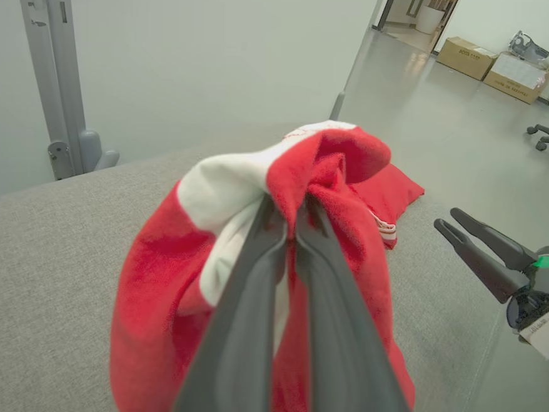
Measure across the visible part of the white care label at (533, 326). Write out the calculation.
Real span ≈ 2.7 cm
Opposite edges: (523, 338), (547, 312)
Apparent span = √((547 − 523)² + (338 − 312)²) = 35 px
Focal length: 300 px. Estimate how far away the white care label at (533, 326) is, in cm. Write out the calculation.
Depth = focal length × real span ÷ apparent span = 300 × 2.7 ÷ 35 = 23.1 cm
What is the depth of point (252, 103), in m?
0.97
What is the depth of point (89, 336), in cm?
24.3
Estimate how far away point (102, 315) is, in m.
0.26
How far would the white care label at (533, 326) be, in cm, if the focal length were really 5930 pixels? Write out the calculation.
Depth = focal length × real span ÷ apparent span = 5930 × 2.7 ÷ 35 = 457.5 cm
